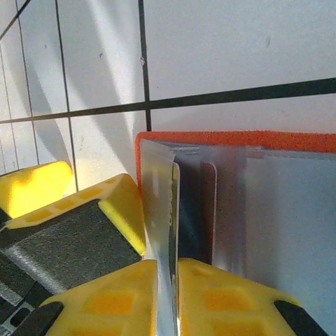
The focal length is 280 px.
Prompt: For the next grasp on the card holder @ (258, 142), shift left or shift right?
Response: It's right for the card holder @ (258, 142).

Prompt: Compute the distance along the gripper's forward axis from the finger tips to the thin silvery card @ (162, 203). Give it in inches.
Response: About 1.2 inches.

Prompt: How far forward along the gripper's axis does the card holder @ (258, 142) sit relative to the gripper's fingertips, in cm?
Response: Roughly 1.7 centimeters.

